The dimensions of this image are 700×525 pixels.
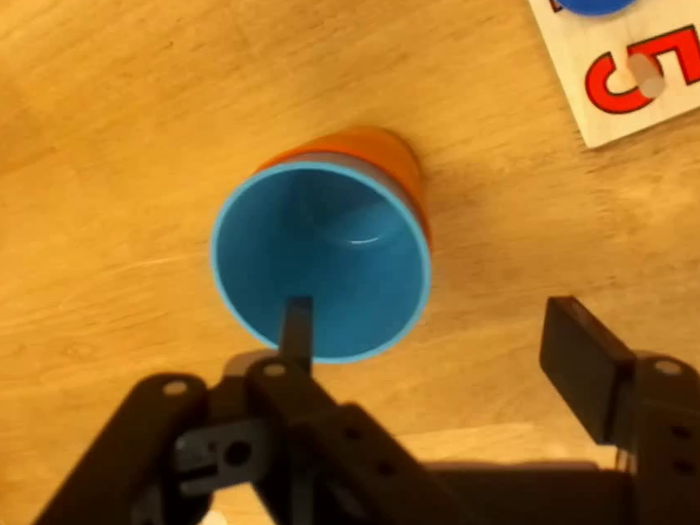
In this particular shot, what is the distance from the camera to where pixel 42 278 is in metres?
0.401

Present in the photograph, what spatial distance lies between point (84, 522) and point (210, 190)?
0.265m

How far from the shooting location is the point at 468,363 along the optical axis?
12.94 inches

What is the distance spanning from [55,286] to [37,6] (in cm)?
17.8

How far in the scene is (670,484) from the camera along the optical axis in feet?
0.273

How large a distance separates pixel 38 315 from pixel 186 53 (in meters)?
0.231

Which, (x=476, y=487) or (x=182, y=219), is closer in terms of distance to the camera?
(x=476, y=487)

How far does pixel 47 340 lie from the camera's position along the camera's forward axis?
1.404 feet

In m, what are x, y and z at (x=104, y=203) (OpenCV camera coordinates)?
(-0.147, -0.036, 0.357)

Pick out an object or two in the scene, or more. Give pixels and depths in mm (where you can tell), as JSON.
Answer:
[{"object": "empty blue cup", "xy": [335, 227], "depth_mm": 304}, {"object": "orange cup", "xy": [380, 151]}]

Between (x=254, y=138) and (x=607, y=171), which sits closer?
(x=607, y=171)

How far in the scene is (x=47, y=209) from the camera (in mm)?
374

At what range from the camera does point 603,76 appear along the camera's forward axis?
0.242m

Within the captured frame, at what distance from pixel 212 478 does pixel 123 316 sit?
1.005 ft

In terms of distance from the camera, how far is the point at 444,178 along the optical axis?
288 mm

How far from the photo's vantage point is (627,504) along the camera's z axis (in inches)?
3.48

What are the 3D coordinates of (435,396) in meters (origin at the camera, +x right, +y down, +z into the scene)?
(0.048, 0.076, 0.345)

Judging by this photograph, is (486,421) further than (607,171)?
Yes
